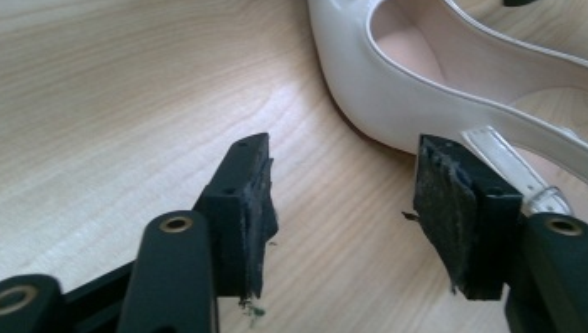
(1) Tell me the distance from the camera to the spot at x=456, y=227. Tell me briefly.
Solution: Around 82mm.
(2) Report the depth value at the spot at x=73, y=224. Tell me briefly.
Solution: Approximately 131mm.
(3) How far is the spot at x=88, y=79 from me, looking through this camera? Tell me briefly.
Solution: Roughly 151mm.
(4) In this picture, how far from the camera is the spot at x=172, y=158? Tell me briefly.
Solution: Roughly 150mm.
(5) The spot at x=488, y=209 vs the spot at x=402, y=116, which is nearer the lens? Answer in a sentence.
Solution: It looks like the spot at x=488, y=209 is nearer.
